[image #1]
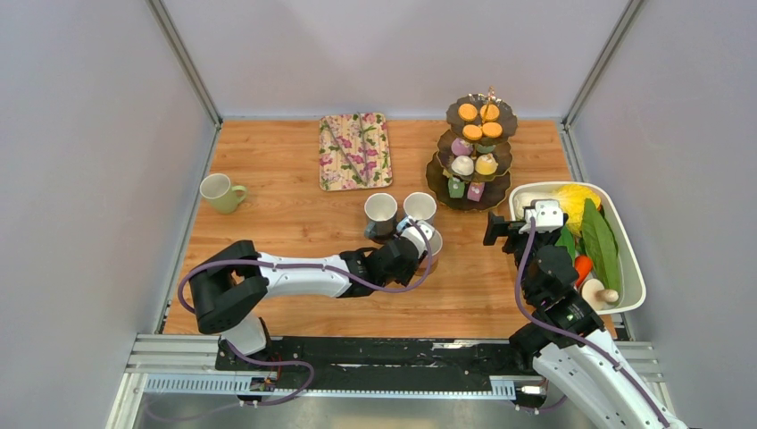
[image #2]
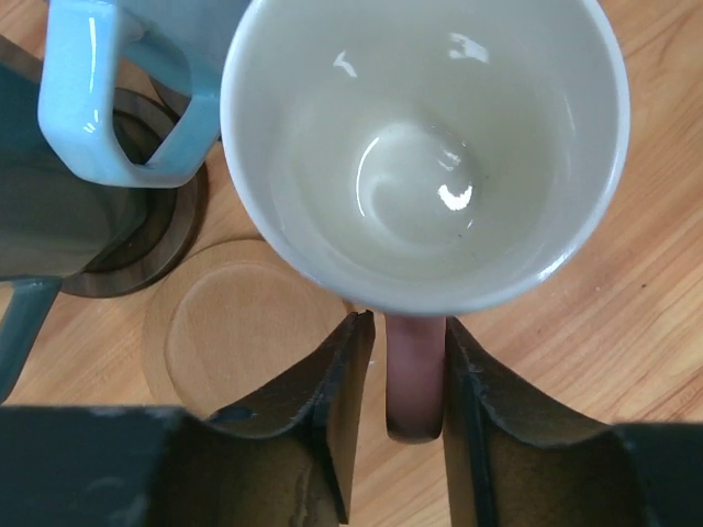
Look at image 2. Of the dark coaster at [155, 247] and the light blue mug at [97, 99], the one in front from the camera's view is the light blue mug.
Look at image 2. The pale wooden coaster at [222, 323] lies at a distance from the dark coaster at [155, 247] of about 1.7 inches.
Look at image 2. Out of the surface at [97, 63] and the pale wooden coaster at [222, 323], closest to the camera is the surface at [97, 63].
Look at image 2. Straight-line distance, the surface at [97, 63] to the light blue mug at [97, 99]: 0.3 inches.
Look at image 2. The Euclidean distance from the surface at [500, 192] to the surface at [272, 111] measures 2.6 inches.
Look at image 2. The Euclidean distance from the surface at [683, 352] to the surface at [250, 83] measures 7.7 inches.
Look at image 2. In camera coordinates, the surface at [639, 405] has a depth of 7.4 inches.
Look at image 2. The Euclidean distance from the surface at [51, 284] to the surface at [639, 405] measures 9.1 inches.
